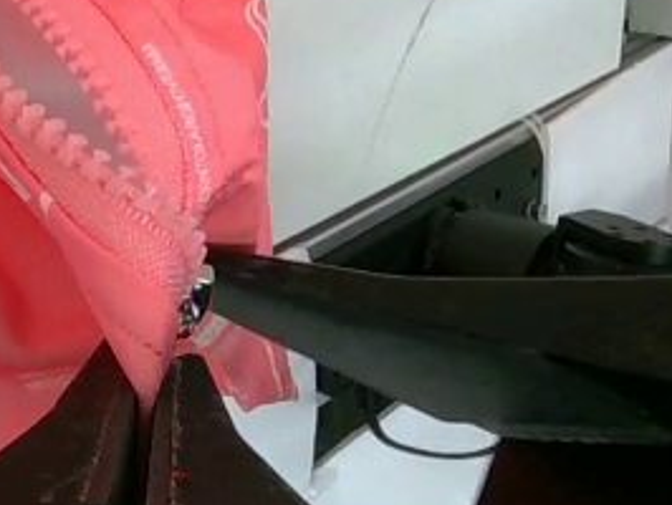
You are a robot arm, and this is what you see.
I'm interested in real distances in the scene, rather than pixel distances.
The estimated distance from the point at <231, 137> to the point at <306, 26> is 0.267 meters.
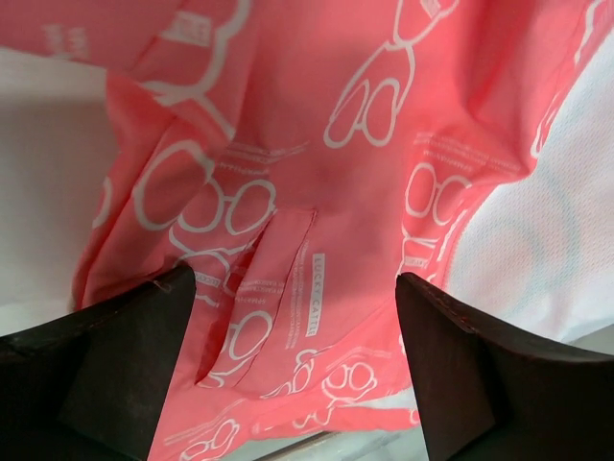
The estimated distance from the point at <17, 113> to the point at <522, 144> is 0.168 meters.
